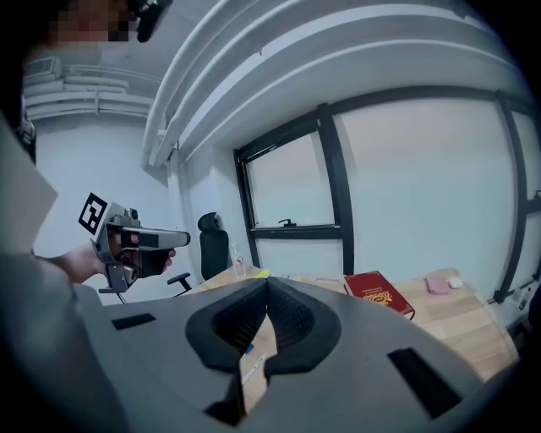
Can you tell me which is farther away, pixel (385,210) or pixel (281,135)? pixel (281,135)
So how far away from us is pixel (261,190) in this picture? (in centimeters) ~125.4 centimeters
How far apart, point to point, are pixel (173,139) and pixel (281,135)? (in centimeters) ~105.6 centimeters
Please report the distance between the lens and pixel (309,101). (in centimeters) ~70.4 centimeters
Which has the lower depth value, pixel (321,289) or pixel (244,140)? pixel (321,289)
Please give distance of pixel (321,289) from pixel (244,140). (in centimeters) ~133.9 centimeters
